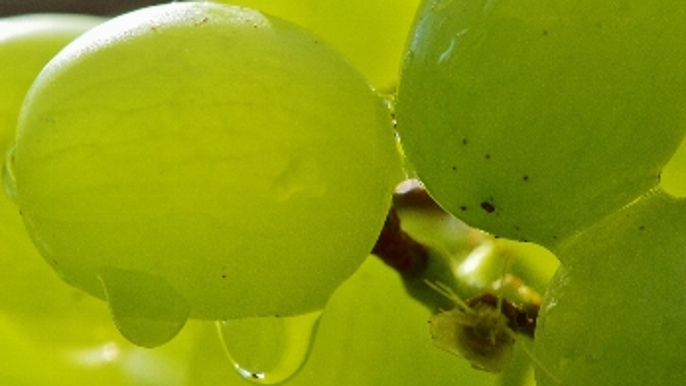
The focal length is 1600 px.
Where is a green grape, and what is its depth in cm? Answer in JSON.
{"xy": [202, 168], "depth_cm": 7.2}
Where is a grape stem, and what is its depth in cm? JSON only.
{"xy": [436, 262], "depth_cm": 8.6}
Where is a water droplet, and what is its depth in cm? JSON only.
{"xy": [269, 345], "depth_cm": 8.1}
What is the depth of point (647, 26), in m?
0.069
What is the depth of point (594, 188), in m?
0.072
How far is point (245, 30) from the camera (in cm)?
7.5
